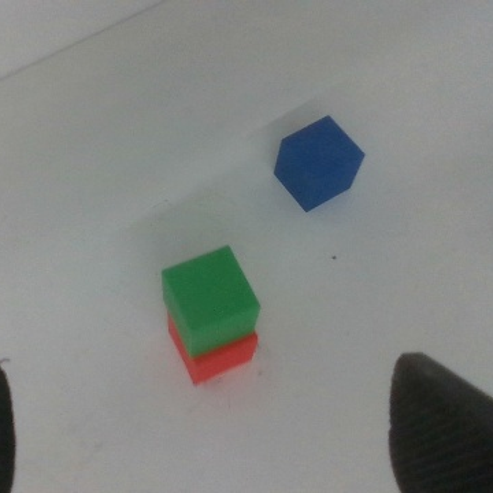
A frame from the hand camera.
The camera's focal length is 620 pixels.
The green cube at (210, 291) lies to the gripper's right.
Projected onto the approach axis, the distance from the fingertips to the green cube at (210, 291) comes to 10in.
